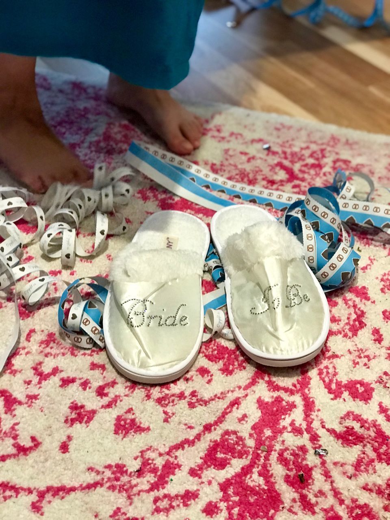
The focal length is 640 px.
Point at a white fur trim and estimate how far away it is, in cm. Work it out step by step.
Position in the image: (154, 265)
Edge pixels: (111, 265), (203, 263)
Apparent span = √((203 − 111)² + (265 − 263)²) = 92 px
Physical span ≈ 10.2 cm
Distance = focal length × physical span / apparent span = 640 × 10.2 / 92 = 71.0 cm
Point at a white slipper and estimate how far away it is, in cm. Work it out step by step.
Position in the image: (157, 298)
Edge pixels: (142, 381), (174, 211)
Apparent span = √((174 − 142)² + (381 − 211)²) = 173 px
Physical span ≈ 18.8 cm
Distance = focal length × physical span / apparent span = 640 × 18.8 / 173 = 69.5 cm
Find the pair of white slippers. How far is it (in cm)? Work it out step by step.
Position in the image: (176, 294)
Edge pixels: (106, 305), (318, 283)
Apparent span = √((318 − 106)² + (305 − 283)²) = 213 px
Physical span ≈ 23.3 cm
Distance = focal length × physical span / apparent span = 640 × 23.3 / 213 = 70.0 cm
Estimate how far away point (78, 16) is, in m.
0.717
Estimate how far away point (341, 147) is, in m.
0.953
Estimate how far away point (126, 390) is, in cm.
66.5
